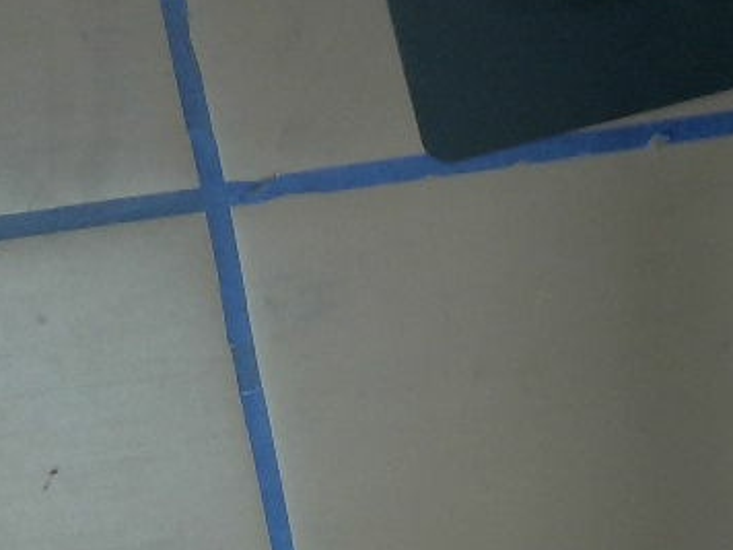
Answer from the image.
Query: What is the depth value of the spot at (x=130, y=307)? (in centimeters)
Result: 40.0
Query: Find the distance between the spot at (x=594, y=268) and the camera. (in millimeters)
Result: 390
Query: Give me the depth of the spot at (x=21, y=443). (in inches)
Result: 16.4
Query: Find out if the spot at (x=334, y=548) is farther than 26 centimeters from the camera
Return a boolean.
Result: True
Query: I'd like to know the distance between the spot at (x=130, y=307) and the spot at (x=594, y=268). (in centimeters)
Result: 19.3
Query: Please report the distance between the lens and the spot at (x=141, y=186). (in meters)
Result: 0.388
